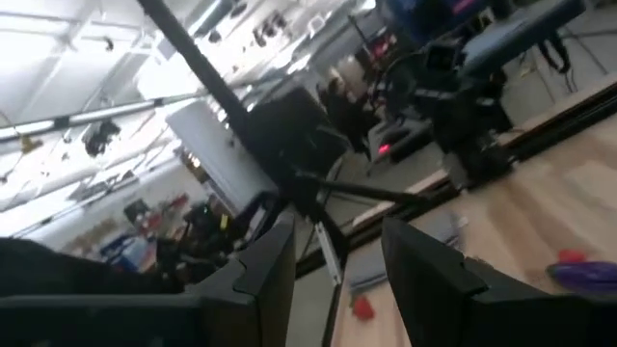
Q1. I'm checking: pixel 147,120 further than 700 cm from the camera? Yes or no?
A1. no

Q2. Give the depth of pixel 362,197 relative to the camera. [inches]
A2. 29.4 in

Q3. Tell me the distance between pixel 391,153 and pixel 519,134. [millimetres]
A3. 442 mm

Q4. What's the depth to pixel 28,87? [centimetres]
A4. 352.2 cm

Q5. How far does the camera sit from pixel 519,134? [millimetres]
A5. 681 mm

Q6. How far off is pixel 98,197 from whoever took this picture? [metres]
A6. 4.340 m

